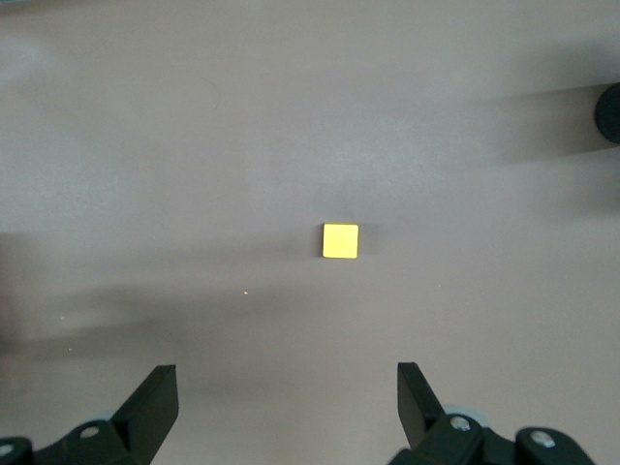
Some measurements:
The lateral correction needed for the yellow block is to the right.
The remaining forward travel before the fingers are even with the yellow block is 0.38 meters.
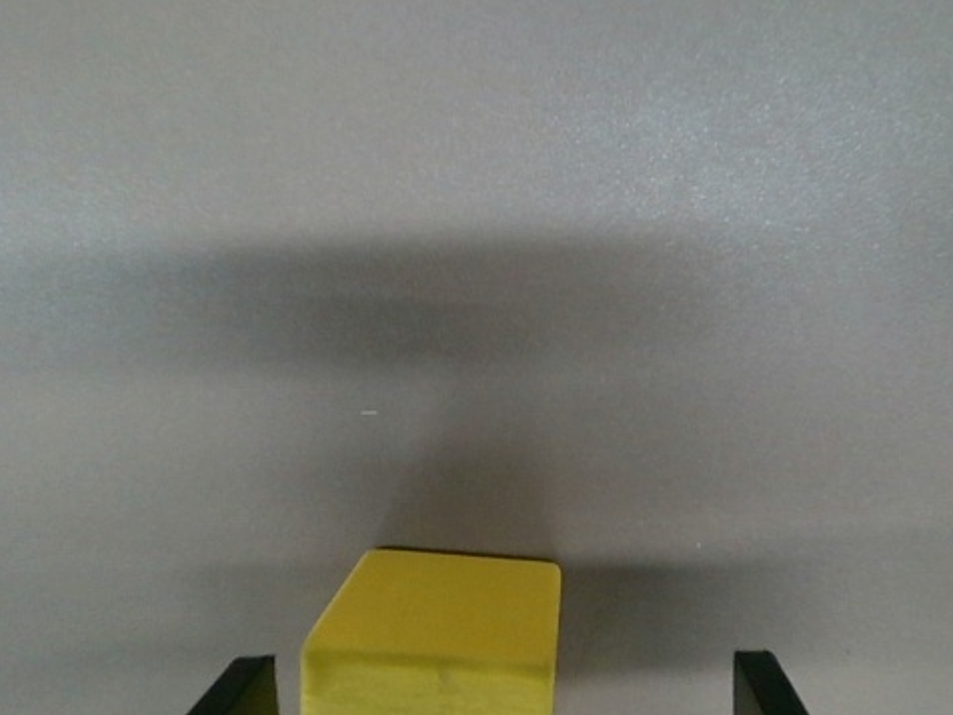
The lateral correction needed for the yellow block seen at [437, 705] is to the left.
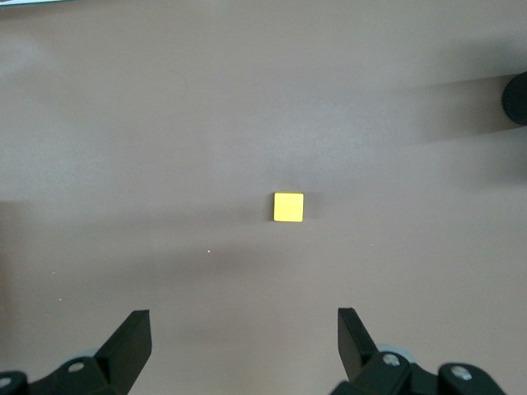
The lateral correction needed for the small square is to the right.
